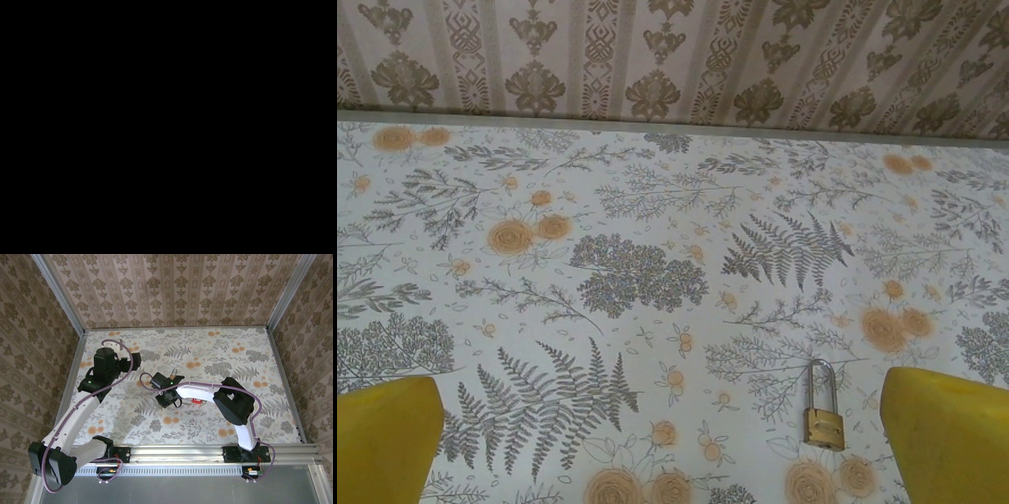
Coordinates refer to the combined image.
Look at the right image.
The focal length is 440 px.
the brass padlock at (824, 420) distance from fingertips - 12.3 in
